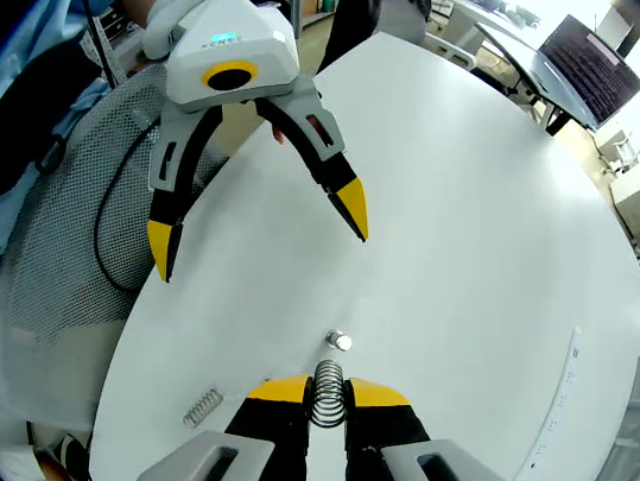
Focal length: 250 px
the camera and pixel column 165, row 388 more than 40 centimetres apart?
No
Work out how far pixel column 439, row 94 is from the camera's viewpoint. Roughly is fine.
Approximately 36 centimetres
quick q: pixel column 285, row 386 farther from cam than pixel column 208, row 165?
No
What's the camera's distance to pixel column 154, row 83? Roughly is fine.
Approximately 18 centimetres
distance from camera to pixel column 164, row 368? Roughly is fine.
Approximately 20 centimetres
